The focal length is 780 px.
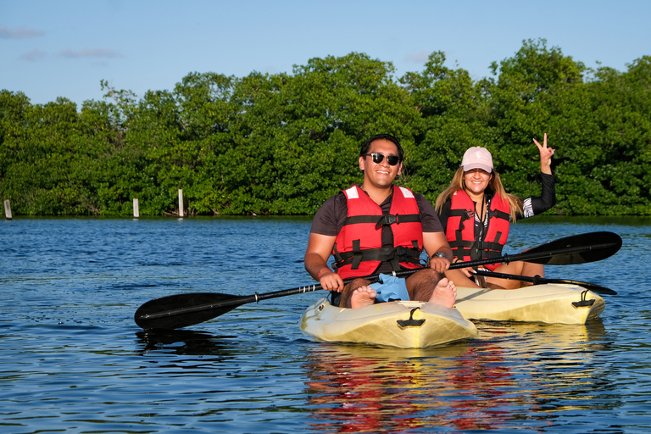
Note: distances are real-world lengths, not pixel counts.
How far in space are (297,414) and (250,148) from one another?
39.7 meters

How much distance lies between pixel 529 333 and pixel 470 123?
36.2m

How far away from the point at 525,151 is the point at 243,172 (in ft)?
48.9

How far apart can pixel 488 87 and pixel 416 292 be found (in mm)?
42626

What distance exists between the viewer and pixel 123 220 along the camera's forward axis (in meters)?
37.3

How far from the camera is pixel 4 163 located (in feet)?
155

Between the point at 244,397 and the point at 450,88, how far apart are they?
132 feet

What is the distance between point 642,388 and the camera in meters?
4.25

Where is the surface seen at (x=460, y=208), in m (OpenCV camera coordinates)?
(1.22, -0.08, 7.07)

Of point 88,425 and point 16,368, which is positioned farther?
point 16,368

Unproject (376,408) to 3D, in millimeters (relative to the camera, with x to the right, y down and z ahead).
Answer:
(252, 938, 3842)

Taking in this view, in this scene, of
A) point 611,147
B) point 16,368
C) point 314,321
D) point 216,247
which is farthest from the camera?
point 611,147

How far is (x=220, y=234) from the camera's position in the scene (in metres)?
24.2

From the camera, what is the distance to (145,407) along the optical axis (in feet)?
13.0

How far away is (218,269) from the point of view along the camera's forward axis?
1259cm

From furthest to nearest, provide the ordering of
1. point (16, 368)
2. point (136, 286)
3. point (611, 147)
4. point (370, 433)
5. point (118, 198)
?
point (118, 198) > point (611, 147) > point (136, 286) > point (16, 368) > point (370, 433)

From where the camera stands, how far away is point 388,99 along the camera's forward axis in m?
43.7

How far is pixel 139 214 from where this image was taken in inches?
1779

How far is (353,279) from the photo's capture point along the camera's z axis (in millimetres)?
5469

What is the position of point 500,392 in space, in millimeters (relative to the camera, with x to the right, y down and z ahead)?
(926, 930, 4141)

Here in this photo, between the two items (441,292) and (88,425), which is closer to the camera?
(88,425)

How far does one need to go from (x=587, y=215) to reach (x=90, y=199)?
2770 centimetres

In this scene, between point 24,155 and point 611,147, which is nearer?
point 611,147
